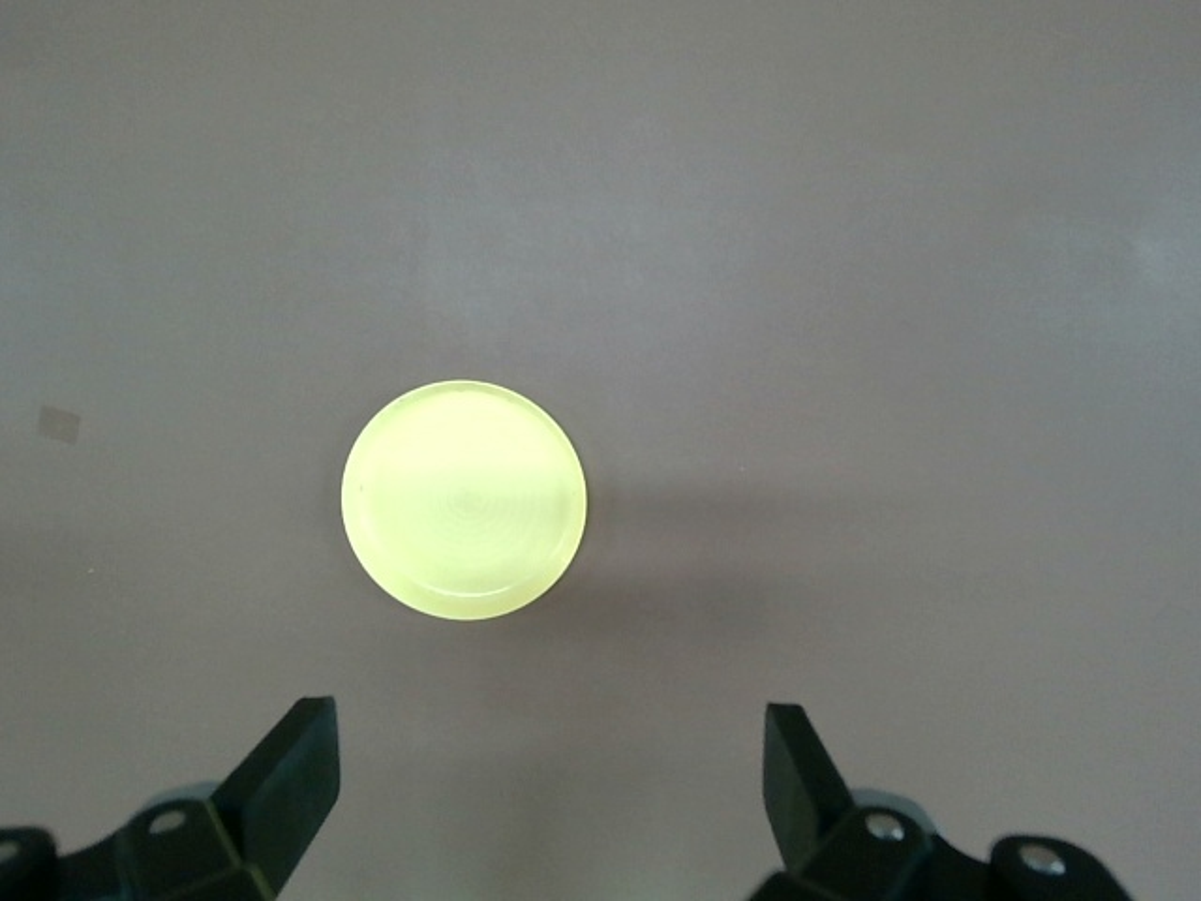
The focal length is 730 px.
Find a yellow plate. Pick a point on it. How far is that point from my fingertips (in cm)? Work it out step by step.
Where the fingertips would meet: pixel (557, 718), depth ≈ 16.4 cm
Yellow plate: pixel (464, 498), depth ≈ 56.4 cm
Ahead = object depth - fingertip depth = 56.4 - 16.4 = 40.0 cm
Right of the fingertips ≈ -9.8 cm
Down from the fingertips ≈ -2.5 cm
Total distance = √(ahead² + right² + down²) = √(40.0² + (-9.8)² + (-2.5)²) = 41.3 cm
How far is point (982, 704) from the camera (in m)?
0.599
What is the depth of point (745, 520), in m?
0.575
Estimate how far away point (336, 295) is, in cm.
54.5
